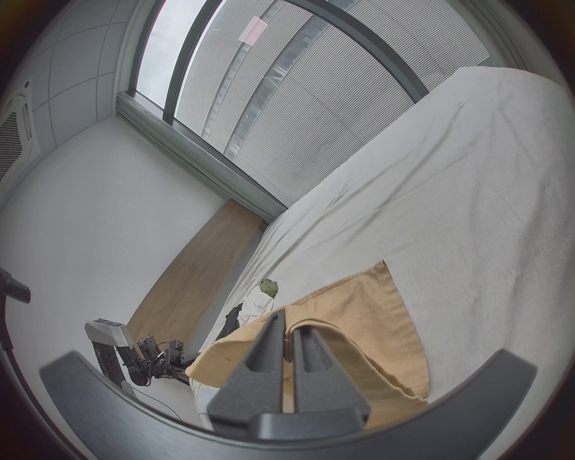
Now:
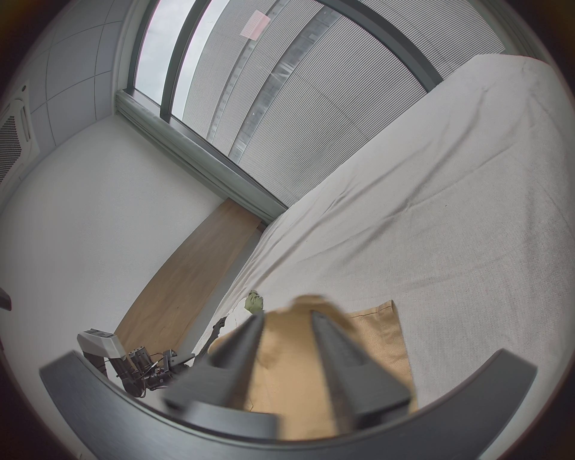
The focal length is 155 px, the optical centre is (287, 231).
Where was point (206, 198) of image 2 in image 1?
[210, 199]
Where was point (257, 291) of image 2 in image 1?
[269, 278]
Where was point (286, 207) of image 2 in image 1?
[285, 206]
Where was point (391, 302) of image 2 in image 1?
[382, 260]
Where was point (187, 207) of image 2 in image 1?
[191, 207]
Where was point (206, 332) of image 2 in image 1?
[217, 323]
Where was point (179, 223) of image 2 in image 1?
[185, 222]
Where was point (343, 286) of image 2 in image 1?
[348, 259]
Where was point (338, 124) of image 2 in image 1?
[334, 131]
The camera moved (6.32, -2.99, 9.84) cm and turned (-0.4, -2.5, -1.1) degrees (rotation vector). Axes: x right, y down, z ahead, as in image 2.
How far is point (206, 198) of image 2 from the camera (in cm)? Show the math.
Match in image 1: (210, 199)
Lens distortion: too large to triangulate
Depth ~ 131.7 cm
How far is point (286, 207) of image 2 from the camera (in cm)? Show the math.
Match in image 1: (285, 206)
Lens distortion: small
Corrected for the turn = (285, 206) rotated by (0.4, 2.5, 1.1) degrees = (292, 205)
Parallax in x = 292 - 286 = 6 px, too small to triangulate
Depth ~ 133.3 cm
